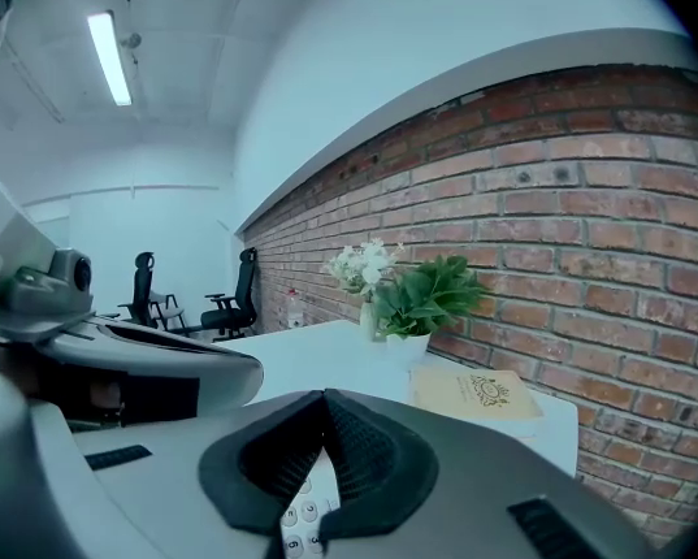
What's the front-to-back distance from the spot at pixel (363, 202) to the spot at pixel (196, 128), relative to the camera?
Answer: Around 1.31 m deeper.
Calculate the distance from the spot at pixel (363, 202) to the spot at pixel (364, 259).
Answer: approx 0.32 m
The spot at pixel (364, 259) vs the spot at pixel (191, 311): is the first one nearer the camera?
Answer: Yep.
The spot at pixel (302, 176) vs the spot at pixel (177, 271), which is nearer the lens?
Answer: The nearer one is the spot at pixel (302, 176).
